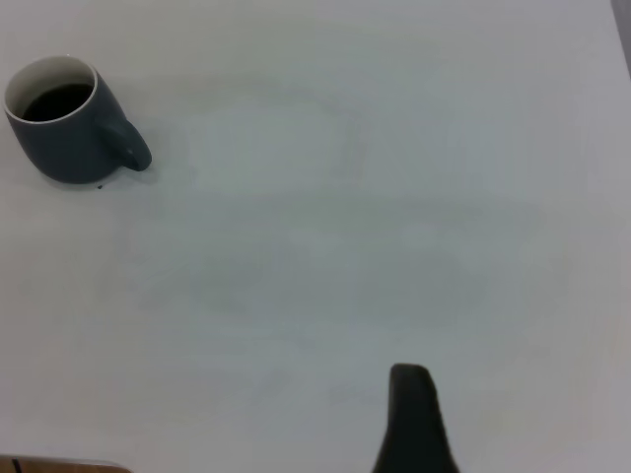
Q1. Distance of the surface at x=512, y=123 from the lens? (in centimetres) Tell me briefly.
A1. The camera is 61.0 cm from the surface at x=512, y=123.

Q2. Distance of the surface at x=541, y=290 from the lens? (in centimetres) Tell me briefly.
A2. The camera is 51.8 cm from the surface at x=541, y=290.

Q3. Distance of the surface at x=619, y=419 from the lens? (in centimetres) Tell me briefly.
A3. The camera is 46.4 cm from the surface at x=619, y=419.

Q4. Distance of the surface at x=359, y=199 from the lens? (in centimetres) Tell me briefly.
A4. The camera is 56.7 cm from the surface at x=359, y=199.

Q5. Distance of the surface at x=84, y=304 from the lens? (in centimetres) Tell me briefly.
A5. The camera is 51.7 cm from the surface at x=84, y=304.

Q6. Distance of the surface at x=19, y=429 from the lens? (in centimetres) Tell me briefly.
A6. The camera is 46.5 cm from the surface at x=19, y=429.

